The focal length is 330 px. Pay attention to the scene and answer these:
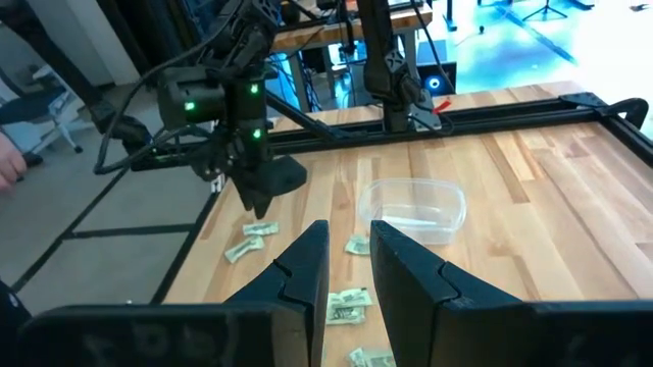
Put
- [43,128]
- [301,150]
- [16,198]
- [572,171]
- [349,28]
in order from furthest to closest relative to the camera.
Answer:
[43,128] → [16,198] → [349,28] → [301,150] → [572,171]

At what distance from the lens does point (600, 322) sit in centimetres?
3.6

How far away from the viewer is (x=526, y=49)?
2.996 metres

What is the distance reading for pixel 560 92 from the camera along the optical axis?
0.693 m

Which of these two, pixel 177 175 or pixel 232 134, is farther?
pixel 177 175

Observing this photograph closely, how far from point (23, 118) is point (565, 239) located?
398.3cm

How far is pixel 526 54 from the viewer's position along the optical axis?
9.577 ft

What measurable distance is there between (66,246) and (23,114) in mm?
1787

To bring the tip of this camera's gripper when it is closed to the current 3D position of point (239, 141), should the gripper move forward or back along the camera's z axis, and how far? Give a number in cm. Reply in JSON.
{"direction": "forward", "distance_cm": 30.8}

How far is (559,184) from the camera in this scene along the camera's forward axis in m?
0.505

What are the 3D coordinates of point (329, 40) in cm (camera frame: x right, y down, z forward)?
(2.0, -67.1, 157.5)

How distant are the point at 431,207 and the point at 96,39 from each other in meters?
4.578

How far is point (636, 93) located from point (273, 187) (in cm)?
275.3

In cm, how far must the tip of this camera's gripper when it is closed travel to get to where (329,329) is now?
32.6

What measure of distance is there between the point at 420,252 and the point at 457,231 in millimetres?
426

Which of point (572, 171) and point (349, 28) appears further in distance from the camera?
point (349, 28)

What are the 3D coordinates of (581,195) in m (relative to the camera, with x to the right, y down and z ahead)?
(0.374, 0.020, 0.481)

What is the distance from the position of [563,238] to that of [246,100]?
1.451ft

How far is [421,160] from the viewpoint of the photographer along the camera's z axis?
24.43 inches

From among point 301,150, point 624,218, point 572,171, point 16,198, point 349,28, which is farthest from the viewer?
point 16,198

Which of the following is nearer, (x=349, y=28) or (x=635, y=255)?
(x=635, y=255)

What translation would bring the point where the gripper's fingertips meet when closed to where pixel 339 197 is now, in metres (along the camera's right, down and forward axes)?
(0.015, 0.009, 0.474)

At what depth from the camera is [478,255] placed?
1.430 feet

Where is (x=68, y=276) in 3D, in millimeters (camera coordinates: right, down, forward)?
(-1400, 522, 1802)

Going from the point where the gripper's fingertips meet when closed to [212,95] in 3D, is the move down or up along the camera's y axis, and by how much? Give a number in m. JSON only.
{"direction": "up", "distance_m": 0.118}

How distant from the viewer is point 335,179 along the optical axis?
0.627m

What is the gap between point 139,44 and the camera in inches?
140.02
